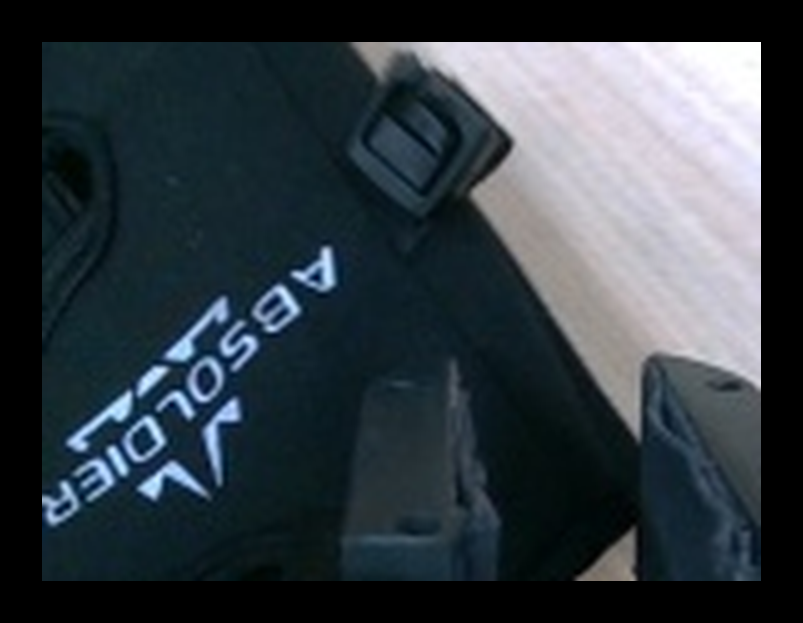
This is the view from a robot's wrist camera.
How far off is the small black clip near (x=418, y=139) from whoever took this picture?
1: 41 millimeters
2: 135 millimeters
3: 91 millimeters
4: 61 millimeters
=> 2
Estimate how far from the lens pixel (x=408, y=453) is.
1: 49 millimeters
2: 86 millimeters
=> 2
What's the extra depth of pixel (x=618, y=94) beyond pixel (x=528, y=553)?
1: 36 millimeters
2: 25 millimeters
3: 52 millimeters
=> 1
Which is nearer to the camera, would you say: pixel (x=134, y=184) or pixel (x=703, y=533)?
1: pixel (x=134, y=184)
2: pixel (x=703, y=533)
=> 2
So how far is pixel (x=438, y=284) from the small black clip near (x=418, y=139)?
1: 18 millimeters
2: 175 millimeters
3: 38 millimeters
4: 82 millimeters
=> 1
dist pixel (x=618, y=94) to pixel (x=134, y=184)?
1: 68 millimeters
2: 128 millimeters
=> 1
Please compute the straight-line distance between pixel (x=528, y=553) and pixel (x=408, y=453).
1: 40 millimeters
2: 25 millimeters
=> 1
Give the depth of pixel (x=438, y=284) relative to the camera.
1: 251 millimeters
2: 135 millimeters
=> 2
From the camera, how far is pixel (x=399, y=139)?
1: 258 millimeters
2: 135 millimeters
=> 2
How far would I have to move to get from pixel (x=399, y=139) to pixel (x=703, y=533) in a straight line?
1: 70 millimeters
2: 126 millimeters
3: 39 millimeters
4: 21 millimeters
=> 1
